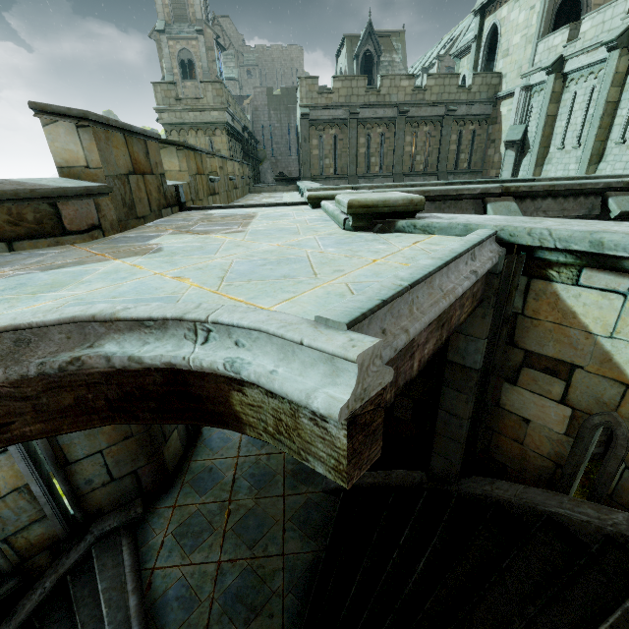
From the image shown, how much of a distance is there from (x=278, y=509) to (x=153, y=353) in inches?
190

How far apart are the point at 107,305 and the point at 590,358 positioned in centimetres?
398

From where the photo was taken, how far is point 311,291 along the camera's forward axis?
6.43ft

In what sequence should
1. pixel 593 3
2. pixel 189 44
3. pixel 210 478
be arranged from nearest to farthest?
pixel 210 478, pixel 593 3, pixel 189 44

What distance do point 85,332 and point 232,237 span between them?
2422 mm

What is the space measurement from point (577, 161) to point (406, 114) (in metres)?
10.1

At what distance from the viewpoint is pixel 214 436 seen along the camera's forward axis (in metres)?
6.83

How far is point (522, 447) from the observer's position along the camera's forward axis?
3.75 meters

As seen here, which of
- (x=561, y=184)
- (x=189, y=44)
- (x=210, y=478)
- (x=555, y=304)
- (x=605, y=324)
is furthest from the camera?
(x=189, y=44)

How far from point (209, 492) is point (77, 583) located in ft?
6.67

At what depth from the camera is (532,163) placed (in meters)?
17.8

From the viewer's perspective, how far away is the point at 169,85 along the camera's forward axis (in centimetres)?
1817

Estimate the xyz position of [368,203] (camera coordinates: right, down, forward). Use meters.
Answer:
(0.61, -1.27, 3.61)

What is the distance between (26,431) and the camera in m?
1.69

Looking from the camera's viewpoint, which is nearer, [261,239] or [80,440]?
[261,239]

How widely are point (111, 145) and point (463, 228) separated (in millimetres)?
4740

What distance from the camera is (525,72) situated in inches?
710

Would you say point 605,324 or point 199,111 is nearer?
point 605,324

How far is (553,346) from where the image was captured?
3.19 meters

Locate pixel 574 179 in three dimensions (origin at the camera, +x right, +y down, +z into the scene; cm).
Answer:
(911, -474, 1102)

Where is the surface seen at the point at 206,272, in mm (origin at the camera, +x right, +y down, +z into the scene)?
(-832, -323, 2432)

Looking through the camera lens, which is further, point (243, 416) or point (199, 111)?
point (199, 111)

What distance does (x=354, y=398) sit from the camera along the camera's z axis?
122 centimetres
